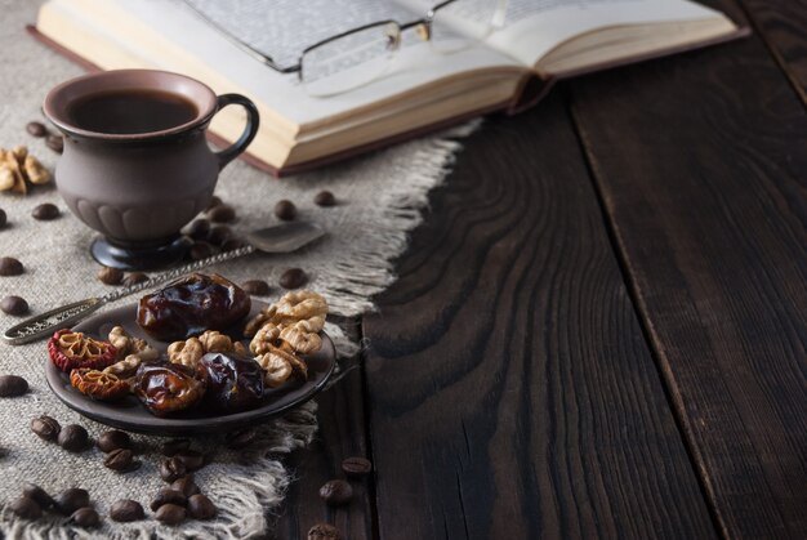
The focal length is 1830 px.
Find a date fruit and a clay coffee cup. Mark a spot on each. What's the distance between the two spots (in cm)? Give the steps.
Date fruit: pixel (192, 307), depth ≈ 69.1 cm
Clay coffee cup: pixel (141, 157), depth ≈ 74.1 cm
Gap in the image plane ≈ 6.5 cm
Depth gap = 74.1 − 69.1 = 5.0 cm
Distance = √(gap in the image plane² + depth gap²) = √(6.5² + 5.0²) = 8.2 cm
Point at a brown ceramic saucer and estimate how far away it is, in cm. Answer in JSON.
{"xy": [190, 419], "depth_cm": 64.3}
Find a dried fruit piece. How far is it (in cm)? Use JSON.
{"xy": [79, 351], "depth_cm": 66.3}
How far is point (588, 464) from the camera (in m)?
0.666
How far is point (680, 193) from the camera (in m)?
0.865
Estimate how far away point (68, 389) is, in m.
0.651
